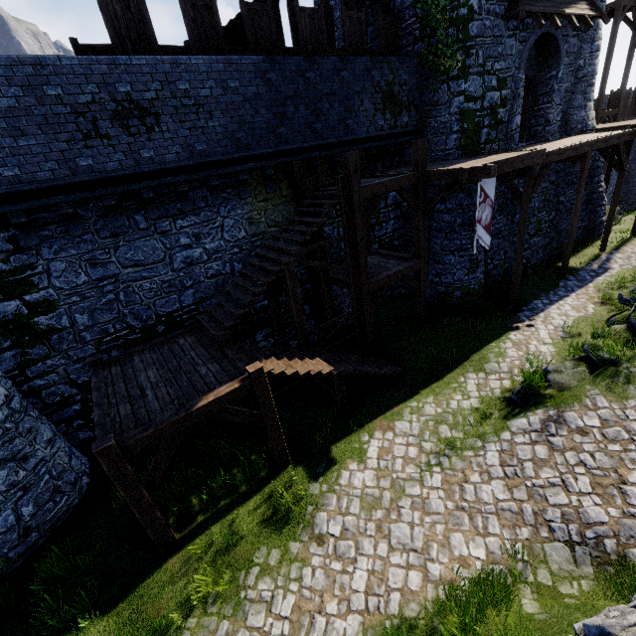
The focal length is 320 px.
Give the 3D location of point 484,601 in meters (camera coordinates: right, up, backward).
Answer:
(2.51, -4.28, -4.80)

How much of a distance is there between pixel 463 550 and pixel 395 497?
5.18ft

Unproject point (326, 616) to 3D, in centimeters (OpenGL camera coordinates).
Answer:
(15, -527, -561)

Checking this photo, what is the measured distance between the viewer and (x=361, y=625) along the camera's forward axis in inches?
211

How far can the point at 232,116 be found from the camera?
966 cm

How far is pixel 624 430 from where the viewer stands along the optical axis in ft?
22.5

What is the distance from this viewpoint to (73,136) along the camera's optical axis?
7.75 metres

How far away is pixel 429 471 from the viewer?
7566mm

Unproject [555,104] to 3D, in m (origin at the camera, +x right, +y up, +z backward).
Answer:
(11.24, 10.11, -15.08)

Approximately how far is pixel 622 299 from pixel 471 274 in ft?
16.4

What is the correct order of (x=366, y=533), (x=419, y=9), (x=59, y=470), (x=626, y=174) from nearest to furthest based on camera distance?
(x=366, y=533), (x=59, y=470), (x=419, y=9), (x=626, y=174)

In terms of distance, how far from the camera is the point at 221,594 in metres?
6.27

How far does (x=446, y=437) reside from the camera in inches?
326

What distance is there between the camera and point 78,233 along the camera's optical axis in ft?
28.1

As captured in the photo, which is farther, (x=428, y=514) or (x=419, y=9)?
(x=419, y=9)

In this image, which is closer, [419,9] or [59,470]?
[59,470]

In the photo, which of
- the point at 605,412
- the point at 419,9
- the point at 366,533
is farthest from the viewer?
the point at 419,9

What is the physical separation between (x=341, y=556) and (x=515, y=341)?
907 cm

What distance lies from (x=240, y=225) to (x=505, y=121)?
12.3 m

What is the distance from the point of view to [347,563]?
6.27 m

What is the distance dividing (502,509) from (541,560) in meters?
0.94

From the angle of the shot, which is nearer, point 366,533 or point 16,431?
point 366,533

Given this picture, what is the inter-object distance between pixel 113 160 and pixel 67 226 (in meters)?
2.15
